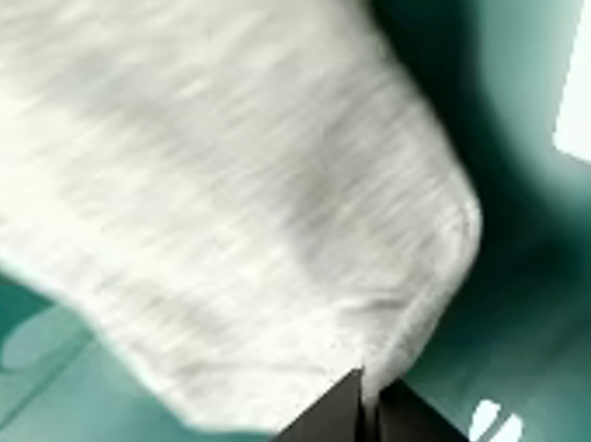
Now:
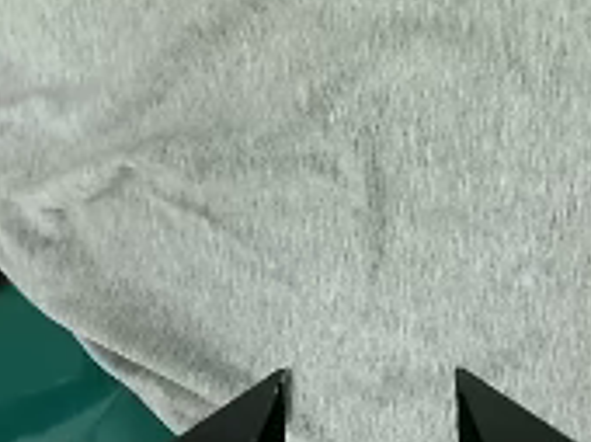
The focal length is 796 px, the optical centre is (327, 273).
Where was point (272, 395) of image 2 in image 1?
on the gripper
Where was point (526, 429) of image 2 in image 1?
on the gripper
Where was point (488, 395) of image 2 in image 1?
on the gripper
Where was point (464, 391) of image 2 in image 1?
on the gripper
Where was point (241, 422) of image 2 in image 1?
on the gripper
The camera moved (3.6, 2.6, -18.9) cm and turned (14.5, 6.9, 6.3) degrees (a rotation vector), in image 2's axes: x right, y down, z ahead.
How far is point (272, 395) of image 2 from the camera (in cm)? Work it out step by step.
In image 1: it moves with the camera, so can't triangulate
Depth by eye ≈ 15.1 cm
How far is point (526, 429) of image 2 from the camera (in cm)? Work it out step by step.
In image 1: it moves with the camera, so can't triangulate
Depth by eye ≈ 13.2 cm
